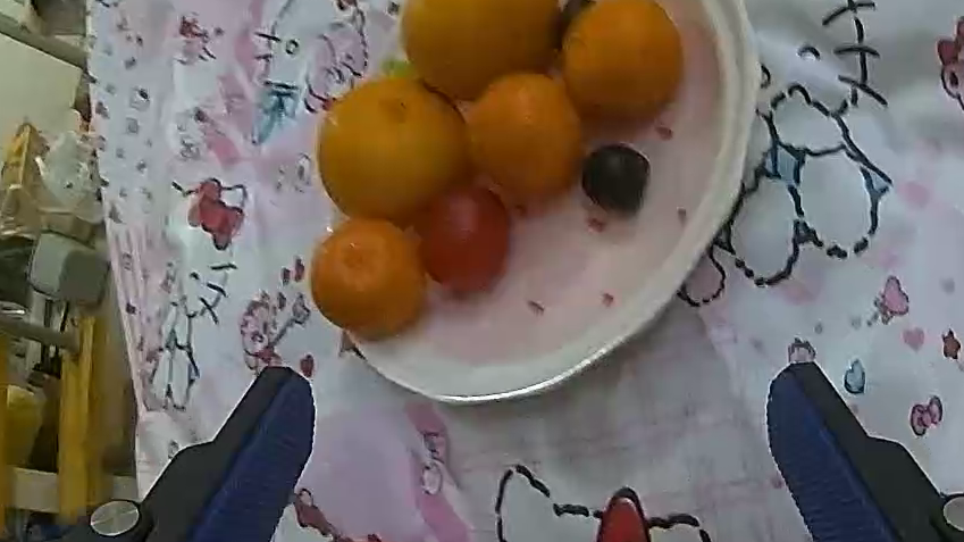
### From the camera's viewpoint, on which side of the red tomato at pixel column 463, row 231 is the dark round fruit at pixel column 614, row 175 not located: right or left?
left

### To reach the dark round fruit at pixel column 614, row 175 starting at the red tomato at pixel column 463, row 231, which would be the wrong way to move in the image, left or right?
left

